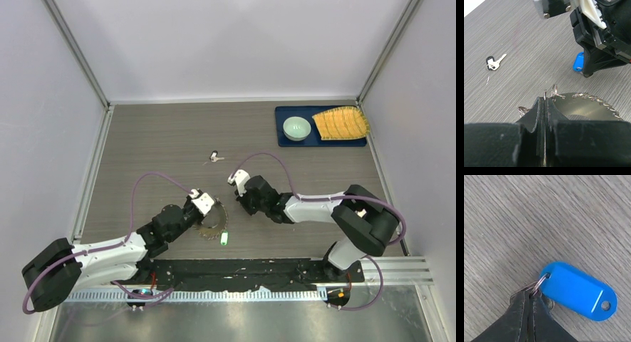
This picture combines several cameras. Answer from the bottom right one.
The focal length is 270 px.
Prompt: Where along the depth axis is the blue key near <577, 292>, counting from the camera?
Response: 14.6 cm.

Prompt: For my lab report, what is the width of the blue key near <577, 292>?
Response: 2.1 cm.

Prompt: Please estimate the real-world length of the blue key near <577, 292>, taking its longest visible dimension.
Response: 4.8 cm.

